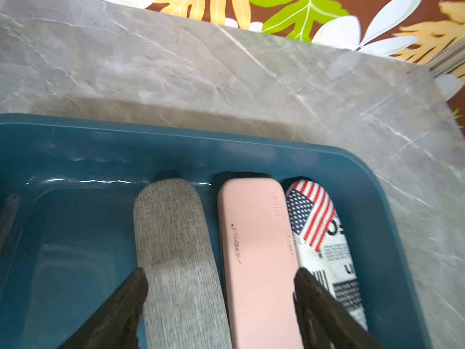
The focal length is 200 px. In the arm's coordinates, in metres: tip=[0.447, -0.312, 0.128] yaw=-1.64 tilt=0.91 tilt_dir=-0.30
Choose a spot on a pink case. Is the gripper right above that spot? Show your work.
Pink case: at (260, 260)
Spot straight below the gripper: (194, 272)
Gap right in the picture ≈ 0.060 m
Gap up in the picture ≈ 0.007 m
Picture right, in the arm's axes = (cos(yaw), sin(yaw)) = (cos(-1.64), sin(-1.64)) = (-0.069, -0.998)
Picture up, in the arm's axes = (-sin(yaw), cos(yaw)) = (0.998, -0.069)
Move = gap right × picture right + gap up × picture up = 0.060 × (-0.069, -0.998) + 0.007 × (0.998, -0.069) = (0.003, -0.060) m
Goal = tip + move = (0.447, -0.312) + (0.003, -0.060) = (0.450, -0.372) m
Distance to move = √(0.003² + (-0.060)²) = 0.060 m
Lined up (within 0.02 m)? 0.060 ≥ 0.02, so no
